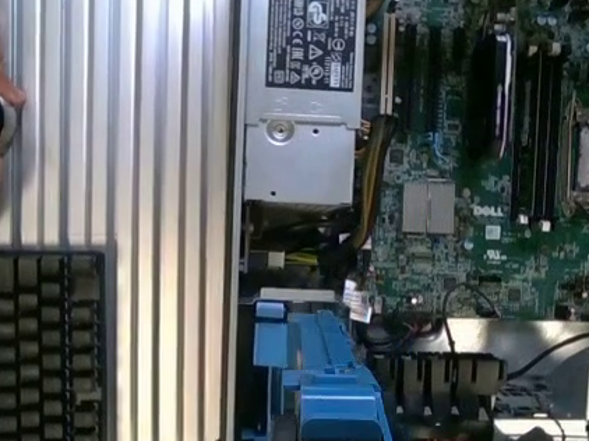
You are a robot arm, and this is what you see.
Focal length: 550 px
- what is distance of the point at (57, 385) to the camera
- Roughly 43.6 centimetres.
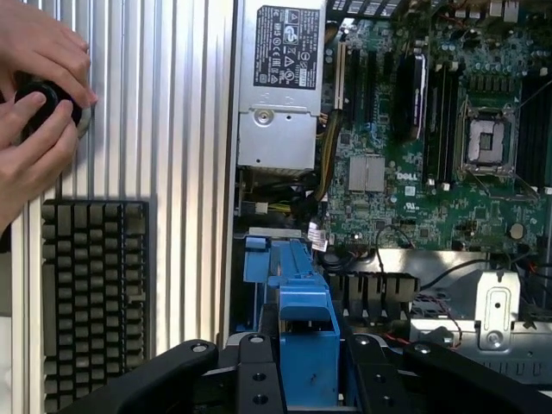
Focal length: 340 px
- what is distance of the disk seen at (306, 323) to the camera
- Roughly 11.9 centimetres.
